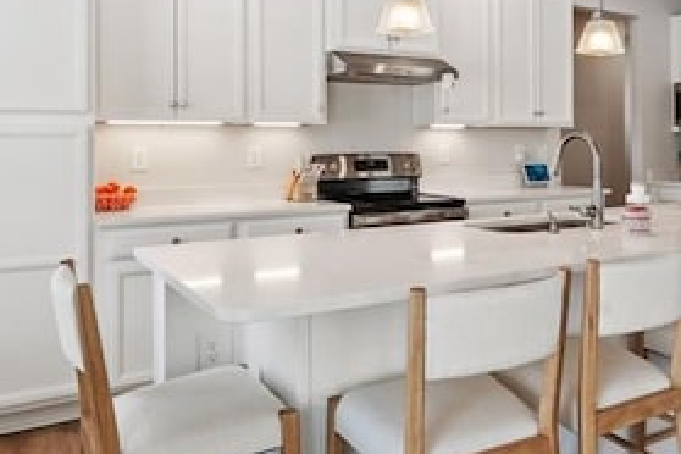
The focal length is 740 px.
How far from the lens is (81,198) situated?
11.5 ft

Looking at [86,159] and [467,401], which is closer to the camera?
[467,401]

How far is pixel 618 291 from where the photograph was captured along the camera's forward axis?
5.80 feet

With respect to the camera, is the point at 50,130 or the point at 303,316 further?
the point at 50,130

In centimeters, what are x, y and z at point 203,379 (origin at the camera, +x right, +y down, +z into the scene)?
(-33, 39, 211)

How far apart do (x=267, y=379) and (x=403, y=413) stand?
20.4 inches

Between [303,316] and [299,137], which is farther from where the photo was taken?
[299,137]

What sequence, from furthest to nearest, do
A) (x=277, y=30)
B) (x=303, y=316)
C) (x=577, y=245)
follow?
(x=277, y=30) > (x=577, y=245) > (x=303, y=316)

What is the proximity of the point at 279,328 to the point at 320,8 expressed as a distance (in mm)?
2558

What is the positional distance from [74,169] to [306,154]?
1404 millimetres

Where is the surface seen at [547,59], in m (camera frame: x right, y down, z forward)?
(1.44, -1.16, 4.89)

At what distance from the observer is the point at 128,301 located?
3603 mm

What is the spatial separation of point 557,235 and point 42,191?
7.16ft

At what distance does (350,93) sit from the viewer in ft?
15.0

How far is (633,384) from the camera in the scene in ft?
6.25

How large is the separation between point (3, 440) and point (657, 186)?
4.65 meters

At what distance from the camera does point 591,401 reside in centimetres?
180

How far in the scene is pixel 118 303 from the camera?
141 inches

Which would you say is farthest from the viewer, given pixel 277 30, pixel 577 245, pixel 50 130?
pixel 277 30

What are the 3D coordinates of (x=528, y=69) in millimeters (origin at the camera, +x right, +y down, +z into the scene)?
(1278, -1070, 4831)

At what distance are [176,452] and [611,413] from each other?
103 centimetres

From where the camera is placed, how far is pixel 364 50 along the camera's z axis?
13.9 feet

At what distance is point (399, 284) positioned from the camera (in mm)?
1773
